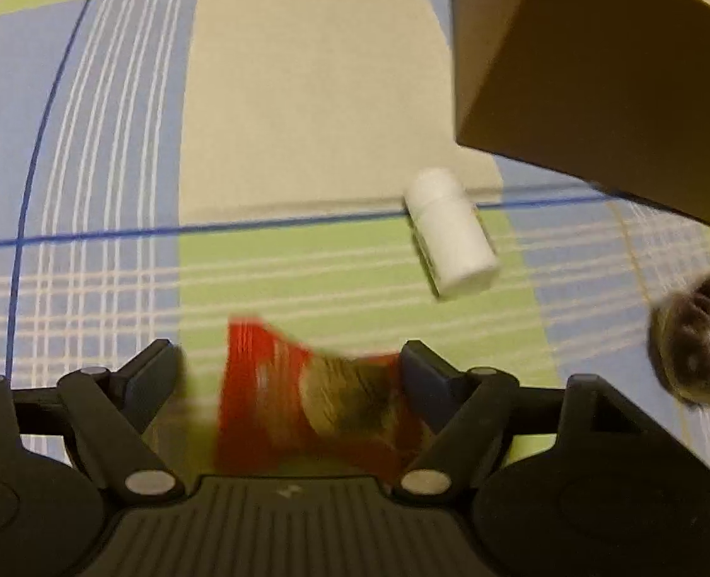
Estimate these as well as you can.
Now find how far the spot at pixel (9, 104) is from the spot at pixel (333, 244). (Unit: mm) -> 182
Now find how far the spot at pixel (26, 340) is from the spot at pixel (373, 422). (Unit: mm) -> 132
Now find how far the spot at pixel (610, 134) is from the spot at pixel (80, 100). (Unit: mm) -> 253
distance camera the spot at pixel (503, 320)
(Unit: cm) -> 18.7
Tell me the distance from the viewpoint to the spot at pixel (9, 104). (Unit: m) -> 0.179
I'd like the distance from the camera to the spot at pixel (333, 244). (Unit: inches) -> 7.3
